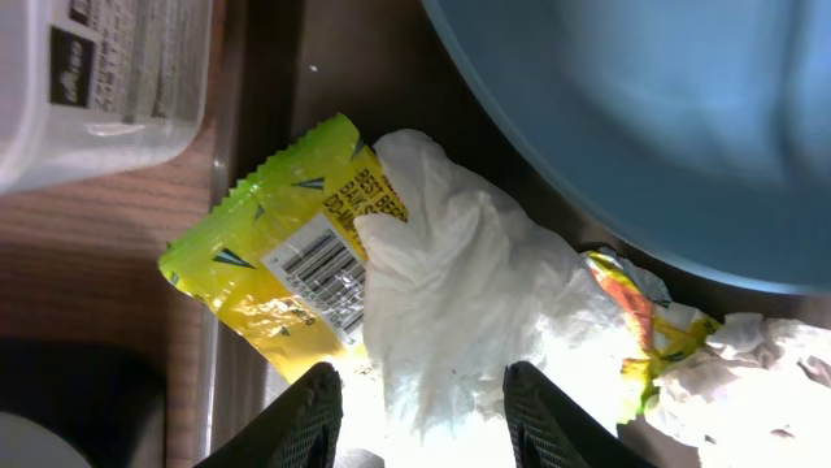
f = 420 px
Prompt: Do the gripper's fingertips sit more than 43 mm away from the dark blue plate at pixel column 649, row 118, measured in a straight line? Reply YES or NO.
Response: YES

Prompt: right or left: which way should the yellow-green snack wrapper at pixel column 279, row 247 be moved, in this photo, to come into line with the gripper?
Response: right

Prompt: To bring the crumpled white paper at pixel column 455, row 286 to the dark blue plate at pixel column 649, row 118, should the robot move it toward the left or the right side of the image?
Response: right

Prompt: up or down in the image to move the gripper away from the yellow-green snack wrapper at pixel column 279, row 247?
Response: down

